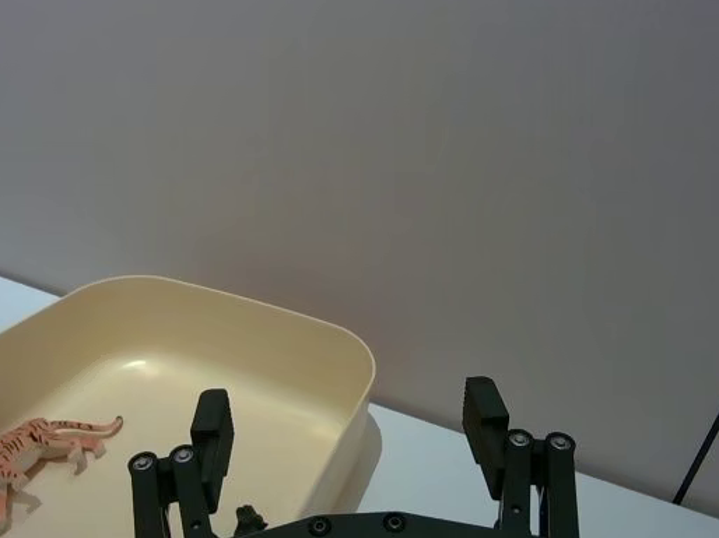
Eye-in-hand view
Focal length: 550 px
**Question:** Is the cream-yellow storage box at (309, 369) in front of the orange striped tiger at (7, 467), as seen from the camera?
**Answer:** no

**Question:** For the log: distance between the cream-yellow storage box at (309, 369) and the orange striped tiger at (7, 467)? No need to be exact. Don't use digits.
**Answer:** two hundred five millimetres

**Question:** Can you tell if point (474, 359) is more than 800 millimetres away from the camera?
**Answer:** no

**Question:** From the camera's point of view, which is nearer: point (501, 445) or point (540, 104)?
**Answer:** point (501, 445)

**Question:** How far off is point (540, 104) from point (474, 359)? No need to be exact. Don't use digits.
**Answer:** one hundred seventy-six millimetres

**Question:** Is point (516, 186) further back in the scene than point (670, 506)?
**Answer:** no

